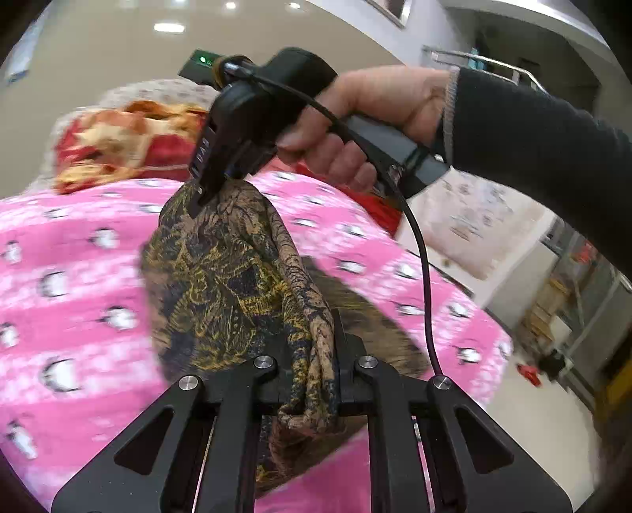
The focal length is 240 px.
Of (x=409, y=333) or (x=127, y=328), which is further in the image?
(x=409, y=333)

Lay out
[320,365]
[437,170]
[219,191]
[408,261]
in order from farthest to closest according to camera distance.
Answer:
1. [408,261]
2. [219,191]
3. [437,170]
4. [320,365]

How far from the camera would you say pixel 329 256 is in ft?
1.420

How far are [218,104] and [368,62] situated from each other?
6.647 ft

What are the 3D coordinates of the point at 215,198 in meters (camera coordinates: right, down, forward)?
(-0.079, -0.049, 0.182)

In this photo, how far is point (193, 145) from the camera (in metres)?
0.699

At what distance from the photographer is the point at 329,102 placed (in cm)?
14.2

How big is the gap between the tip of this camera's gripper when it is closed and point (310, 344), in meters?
0.039

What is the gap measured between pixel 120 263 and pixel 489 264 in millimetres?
864

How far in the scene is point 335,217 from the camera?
0.514m

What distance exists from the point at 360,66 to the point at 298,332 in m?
2.068

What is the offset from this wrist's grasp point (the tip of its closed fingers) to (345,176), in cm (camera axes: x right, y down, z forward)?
(2.4, -9.4, 3.8)

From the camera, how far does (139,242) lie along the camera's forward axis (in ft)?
0.908

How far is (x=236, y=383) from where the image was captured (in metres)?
0.069

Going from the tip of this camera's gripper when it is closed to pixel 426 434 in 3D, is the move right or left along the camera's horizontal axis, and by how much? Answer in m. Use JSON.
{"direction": "right", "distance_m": 0.039}

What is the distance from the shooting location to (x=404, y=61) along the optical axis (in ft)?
5.313

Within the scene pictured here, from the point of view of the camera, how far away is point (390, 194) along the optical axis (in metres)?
0.165

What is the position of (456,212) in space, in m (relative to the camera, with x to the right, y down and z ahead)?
(0.435, -0.140, 0.635)

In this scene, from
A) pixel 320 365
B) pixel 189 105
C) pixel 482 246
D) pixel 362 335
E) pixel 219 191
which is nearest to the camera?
pixel 320 365

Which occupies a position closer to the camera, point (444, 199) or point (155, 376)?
point (155, 376)

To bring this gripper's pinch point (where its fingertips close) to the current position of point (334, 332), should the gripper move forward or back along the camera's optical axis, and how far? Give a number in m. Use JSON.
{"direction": "back", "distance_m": 0.030}

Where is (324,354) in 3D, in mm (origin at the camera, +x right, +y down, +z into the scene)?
(4, 35, 85)

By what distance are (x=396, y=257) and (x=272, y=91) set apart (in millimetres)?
402

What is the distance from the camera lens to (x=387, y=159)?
0.521 feet

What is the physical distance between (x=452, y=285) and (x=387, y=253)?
0.156m

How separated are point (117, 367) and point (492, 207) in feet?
2.786

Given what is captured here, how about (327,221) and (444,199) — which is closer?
(327,221)
